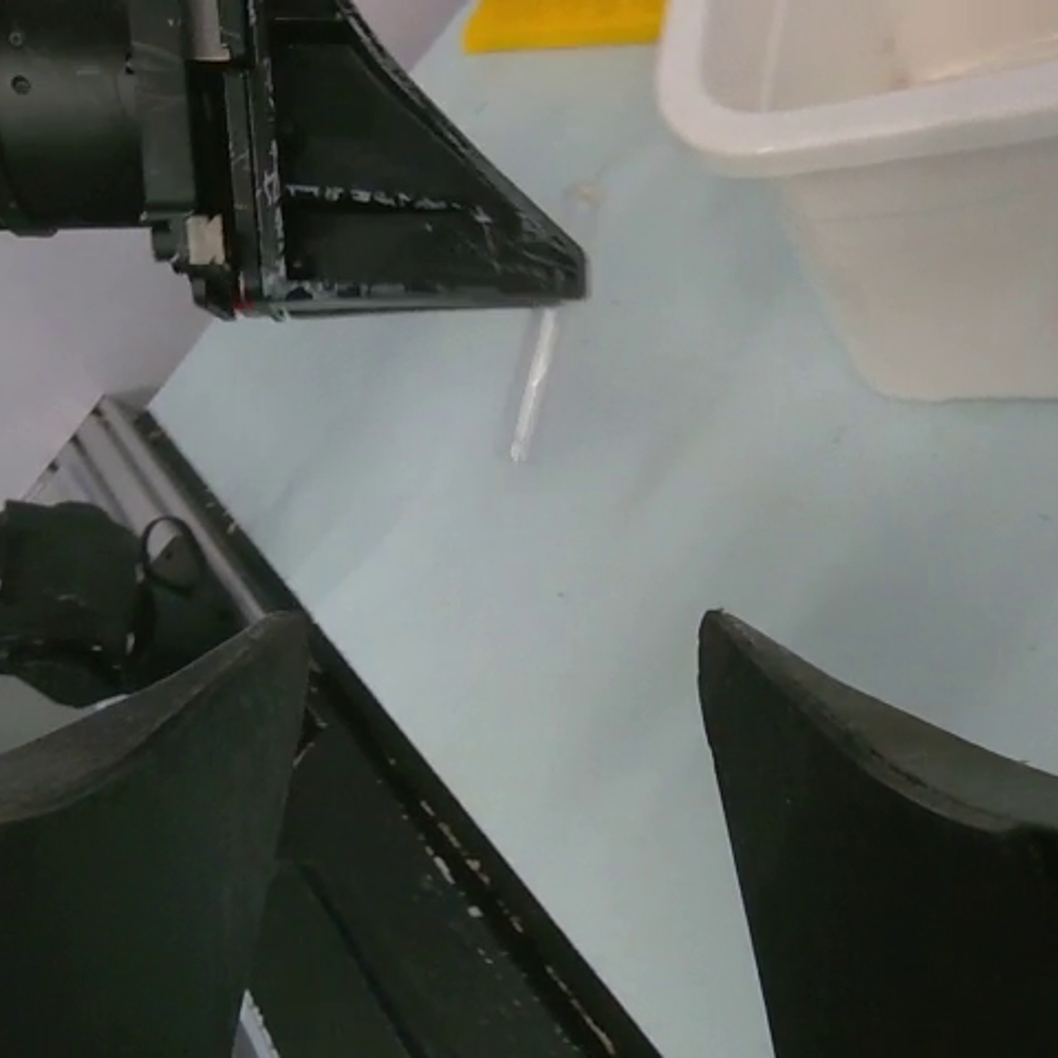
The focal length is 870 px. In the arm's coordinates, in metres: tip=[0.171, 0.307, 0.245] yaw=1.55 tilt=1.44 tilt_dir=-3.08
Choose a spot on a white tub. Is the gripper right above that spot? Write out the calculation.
White tub: pixel (984, 164)
Going straight down, the gripper lands at: (825, 841)
Error right in the image ≈ 0.103 m
Error up in the image ≈ 0.133 m
Image right, in the arm's axes = (cos(yaw), sin(yaw)) = (cos(1.55), sin(1.55)) = (0.021, 1.000)
Image up, in the arm's axes = (-sin(yaw), cos(yaw)) = (-1.000, 0.021)
Move = error right × image right + error up × image up = 0.103 × (0.021, 1.000) + 0.133 × (-1.000, 0.021) = (-0.131, 0.106) m
Target = tip + move = (0.171, 0.307) + (-0.131, 0.106) = (0.040, 0.413) m
Length of the move = √((-0.131)² + 0.106²) = 0.169 m
Lined up (within 0.02 m)? 0.169 ≥ 0.02, so no
